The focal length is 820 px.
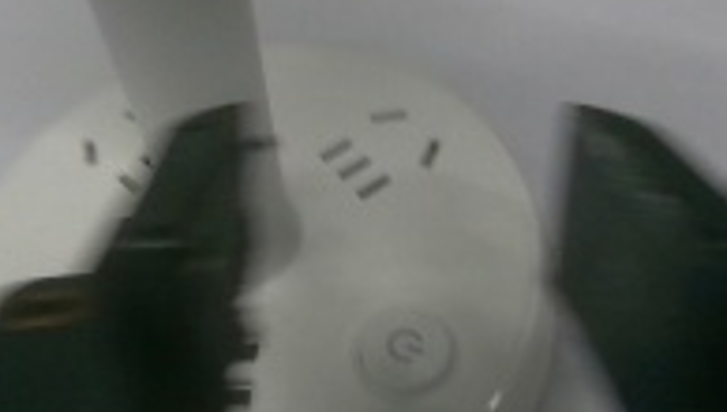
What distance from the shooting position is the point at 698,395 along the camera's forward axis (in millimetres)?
73

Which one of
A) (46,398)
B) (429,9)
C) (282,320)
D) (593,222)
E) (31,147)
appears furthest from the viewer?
(429,9)

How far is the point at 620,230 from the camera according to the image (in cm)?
8.2

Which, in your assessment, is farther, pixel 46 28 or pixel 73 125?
pixel 46 28

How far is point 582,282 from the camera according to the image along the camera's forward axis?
0.091 metres

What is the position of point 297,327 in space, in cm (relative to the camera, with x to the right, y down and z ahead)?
(-1.2, 2.1, 14.5)

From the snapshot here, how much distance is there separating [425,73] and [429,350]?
105mm

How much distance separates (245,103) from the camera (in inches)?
4.11

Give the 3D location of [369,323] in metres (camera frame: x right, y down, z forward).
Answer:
(0.001, 0.020, 0.145)

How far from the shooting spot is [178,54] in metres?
0.110

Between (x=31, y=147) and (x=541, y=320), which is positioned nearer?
(x=541, y=320)

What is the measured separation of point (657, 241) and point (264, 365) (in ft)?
0.273

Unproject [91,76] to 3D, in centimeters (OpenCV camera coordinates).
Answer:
(-7.9, -3.8, 23.1)

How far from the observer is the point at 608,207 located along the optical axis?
0.275 feet

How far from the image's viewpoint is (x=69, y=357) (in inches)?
2.44

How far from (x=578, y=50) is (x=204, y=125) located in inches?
5.72

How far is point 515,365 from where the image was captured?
0.141 metres

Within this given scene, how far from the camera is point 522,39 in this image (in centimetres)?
23.1

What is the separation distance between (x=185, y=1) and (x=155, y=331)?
49 millimetres

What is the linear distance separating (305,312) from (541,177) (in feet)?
0.265

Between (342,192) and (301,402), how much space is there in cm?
4.4

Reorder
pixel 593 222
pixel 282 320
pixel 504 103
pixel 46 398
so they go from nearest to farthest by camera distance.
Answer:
pixel 46 398
pixel 593 222
pixel 282 320
pixel 504 103

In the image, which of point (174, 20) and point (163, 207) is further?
point (174, 20)
